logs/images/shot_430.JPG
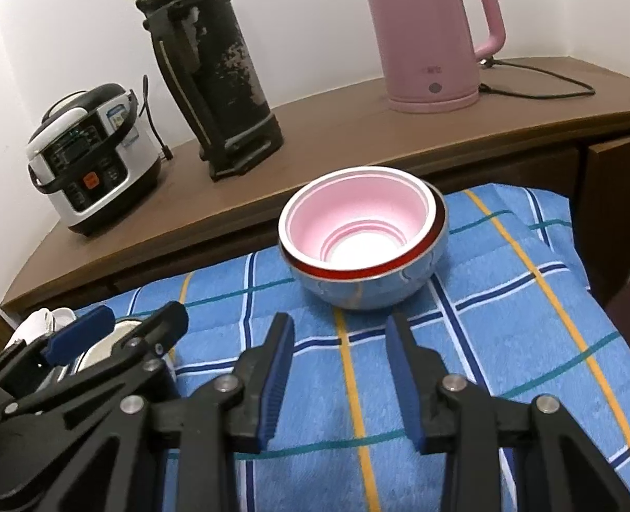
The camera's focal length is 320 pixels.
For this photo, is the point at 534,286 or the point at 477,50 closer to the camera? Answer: The point at 534,286.
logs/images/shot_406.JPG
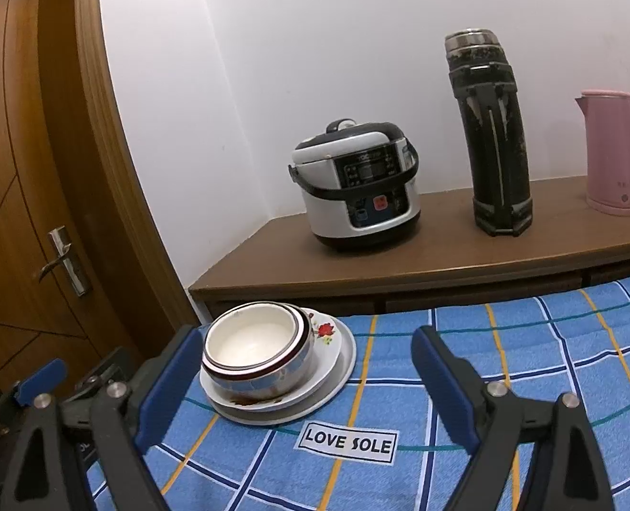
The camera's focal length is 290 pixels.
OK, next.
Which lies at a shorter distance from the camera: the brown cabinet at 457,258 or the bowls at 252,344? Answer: The bowls.
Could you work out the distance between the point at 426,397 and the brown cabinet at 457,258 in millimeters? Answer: Roughly 215 mm.
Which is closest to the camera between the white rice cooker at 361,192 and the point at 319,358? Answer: The point at 319,358.
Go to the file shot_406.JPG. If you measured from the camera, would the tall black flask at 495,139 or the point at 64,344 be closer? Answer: The tall black flask at 495,139.
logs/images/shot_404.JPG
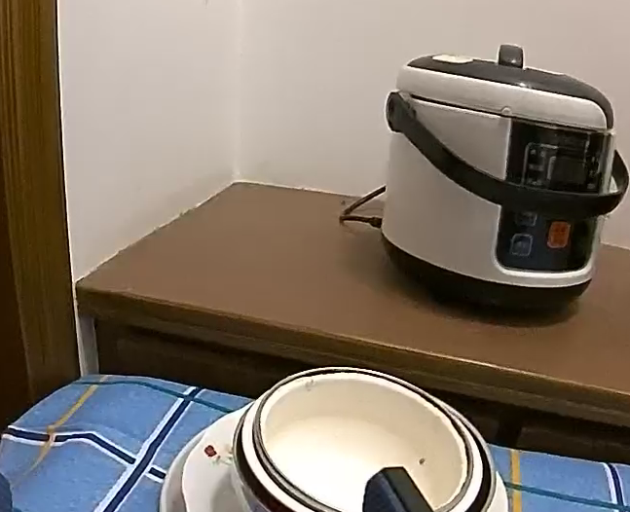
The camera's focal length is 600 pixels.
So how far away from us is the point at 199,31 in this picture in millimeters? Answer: Roughly 643 mm.
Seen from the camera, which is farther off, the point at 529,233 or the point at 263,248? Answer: The point at 263,248.
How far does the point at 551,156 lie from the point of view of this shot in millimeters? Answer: Roughly 441 mm.
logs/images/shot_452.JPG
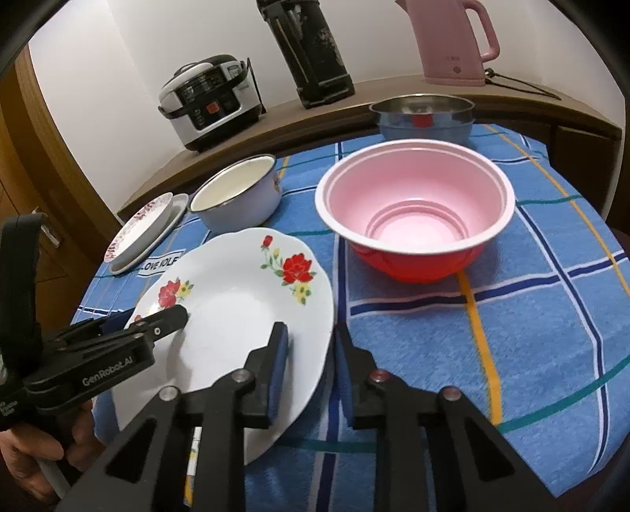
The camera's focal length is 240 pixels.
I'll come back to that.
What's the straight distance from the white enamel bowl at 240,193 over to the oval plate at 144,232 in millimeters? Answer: Roughly 204 mm.
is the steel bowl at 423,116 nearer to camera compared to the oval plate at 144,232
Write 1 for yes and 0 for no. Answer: 1
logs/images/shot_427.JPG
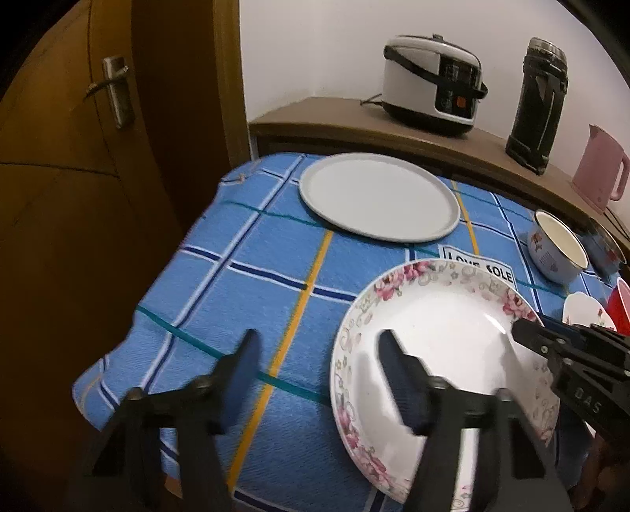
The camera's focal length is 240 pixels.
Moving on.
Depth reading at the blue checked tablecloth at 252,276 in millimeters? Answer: Roughly 193 mm.
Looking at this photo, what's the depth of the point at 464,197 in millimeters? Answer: Roughly 293 mm.
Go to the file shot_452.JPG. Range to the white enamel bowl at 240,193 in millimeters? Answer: Roughly 194 mm.
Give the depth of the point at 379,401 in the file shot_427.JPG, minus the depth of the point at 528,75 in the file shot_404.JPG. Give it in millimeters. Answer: -318 mm.
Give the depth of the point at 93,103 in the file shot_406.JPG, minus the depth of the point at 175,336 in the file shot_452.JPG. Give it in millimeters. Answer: 174 mm.
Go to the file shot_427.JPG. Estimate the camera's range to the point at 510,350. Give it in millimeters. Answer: Roughly 137 mm.
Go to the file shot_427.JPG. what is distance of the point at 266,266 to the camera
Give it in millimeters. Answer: Roughly 201 mm.
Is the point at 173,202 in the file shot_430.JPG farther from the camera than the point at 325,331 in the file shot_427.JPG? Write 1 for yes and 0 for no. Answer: 1
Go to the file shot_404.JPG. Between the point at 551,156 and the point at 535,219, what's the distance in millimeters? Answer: Roughly 51 mm.
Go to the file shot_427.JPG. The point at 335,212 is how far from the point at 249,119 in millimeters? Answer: Roughly 303 mm.
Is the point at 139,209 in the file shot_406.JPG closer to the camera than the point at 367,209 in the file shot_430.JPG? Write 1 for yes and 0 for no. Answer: 0
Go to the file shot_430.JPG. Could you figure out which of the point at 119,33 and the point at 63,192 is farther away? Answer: The point at 119,33.
